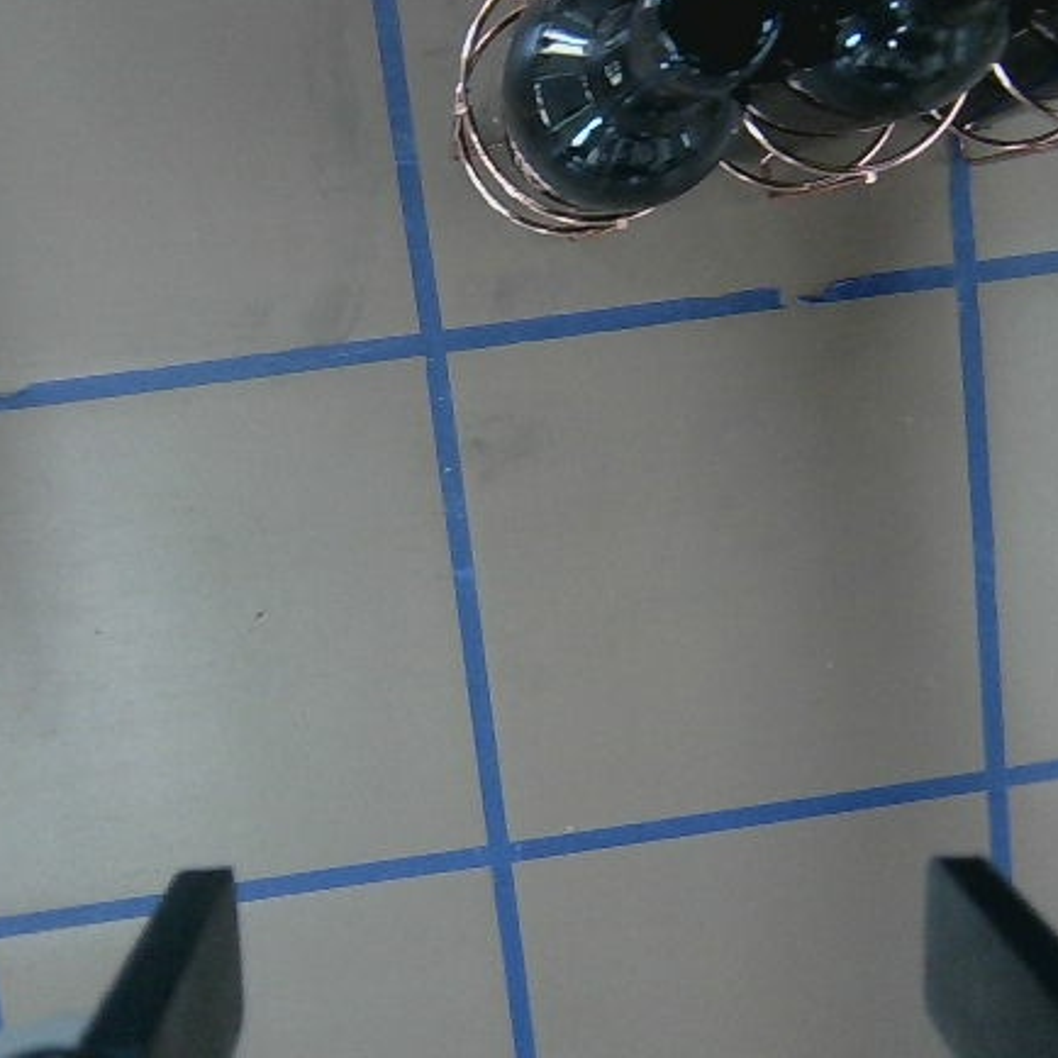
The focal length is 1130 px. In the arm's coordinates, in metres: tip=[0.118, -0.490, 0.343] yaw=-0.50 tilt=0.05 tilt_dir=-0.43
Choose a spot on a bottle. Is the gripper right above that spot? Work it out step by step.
Bottle: at (635, 142)
Spot straight below the gripper: (483, 536)
Error right in the picture ≈ 0.040 m
Error up in the picture ≈ 0.138 m
Picture right, in the arm's axes = (cos(yaw), sin(yaw)) = (cos(-0.50), sin(-0.50)) = (0.878, -0.479)
Picture up, in the arm's axes = (-sin(yaw), cos(yaw)) = (0.479, 0.878)
Move = error right × picture right + error up × picture up = 0.040 × (0.878, -0.479) + 0.138 × (0.479, 0.878) = (0.101, 0.102) m
Target = tip + move = (0.118, -0.490) + (0.101, 0.102) = (0.219, -0.388) m
Distance to move = √(0.101² + 0.102²) = 0.144 m
Lined up (within 0.02 m)? 0.144 ≥ 0.02, so no
